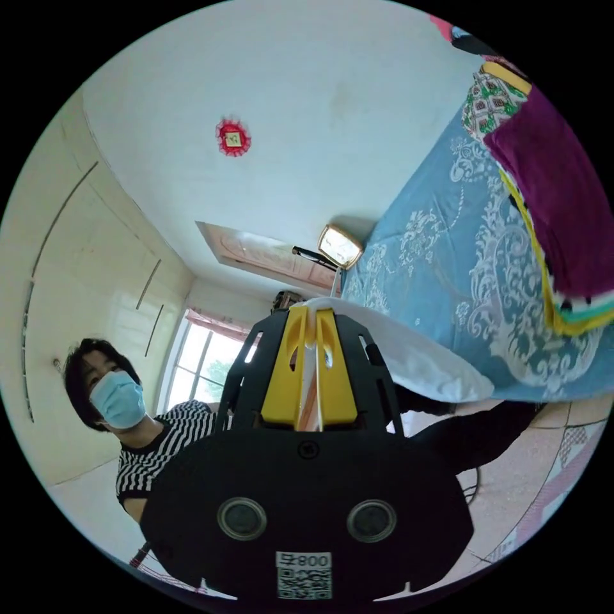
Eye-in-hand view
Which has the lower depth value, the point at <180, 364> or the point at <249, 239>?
The point at <249, 239>
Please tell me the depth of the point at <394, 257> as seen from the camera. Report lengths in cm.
Around 98 cm
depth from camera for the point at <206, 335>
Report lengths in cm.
Around 432 cm
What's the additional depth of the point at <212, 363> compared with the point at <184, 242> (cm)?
Around 148 cm
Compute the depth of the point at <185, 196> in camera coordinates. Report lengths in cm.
Around 157 cm
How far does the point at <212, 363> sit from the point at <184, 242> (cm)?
Around 305 cm
